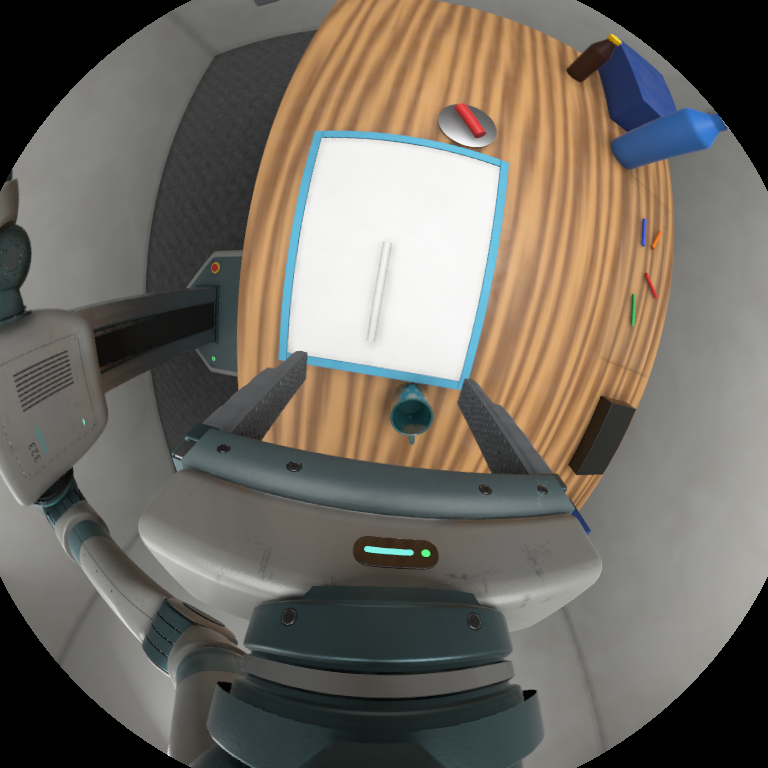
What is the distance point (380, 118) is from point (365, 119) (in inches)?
1.15

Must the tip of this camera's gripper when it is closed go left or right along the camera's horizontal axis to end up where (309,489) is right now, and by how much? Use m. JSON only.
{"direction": "left", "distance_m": 0.020}

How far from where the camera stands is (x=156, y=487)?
137.3cm

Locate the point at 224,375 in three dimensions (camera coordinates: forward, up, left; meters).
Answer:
(1.300, 0.049, 0.920)

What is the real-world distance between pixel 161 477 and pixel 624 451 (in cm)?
338.0

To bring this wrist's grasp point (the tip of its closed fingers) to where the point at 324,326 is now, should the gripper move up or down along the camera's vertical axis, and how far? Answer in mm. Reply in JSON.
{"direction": "up", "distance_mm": 103}

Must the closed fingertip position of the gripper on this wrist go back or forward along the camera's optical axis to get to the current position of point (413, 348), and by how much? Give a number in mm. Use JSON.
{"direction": "forward", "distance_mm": 270}

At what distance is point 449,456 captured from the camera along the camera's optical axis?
57.4 centimetres

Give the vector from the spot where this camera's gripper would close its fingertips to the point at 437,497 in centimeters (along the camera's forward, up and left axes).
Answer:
(-14.1, -3.7, -1.4)

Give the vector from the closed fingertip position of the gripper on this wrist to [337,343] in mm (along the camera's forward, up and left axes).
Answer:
(271, 72, 88)

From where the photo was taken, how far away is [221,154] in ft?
2.703

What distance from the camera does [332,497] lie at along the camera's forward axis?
62mm

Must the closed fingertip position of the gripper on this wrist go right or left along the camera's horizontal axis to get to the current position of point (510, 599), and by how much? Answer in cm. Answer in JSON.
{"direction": "right", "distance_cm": 2.8}

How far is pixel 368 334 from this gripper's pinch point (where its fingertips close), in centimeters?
26.5

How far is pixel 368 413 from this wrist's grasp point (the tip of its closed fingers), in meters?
0.339

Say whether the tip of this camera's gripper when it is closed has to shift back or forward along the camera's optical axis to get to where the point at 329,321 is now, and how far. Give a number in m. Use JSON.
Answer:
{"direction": "forward", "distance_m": 0.256}

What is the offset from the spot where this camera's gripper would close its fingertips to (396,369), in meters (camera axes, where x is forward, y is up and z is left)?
(0.286, 0.023, -0.023)

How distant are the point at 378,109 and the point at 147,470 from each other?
2342 millimetres

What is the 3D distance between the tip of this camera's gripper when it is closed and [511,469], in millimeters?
123

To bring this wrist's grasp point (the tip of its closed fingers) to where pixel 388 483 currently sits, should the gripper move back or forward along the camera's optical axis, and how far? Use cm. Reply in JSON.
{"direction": "back", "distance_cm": 13.8}
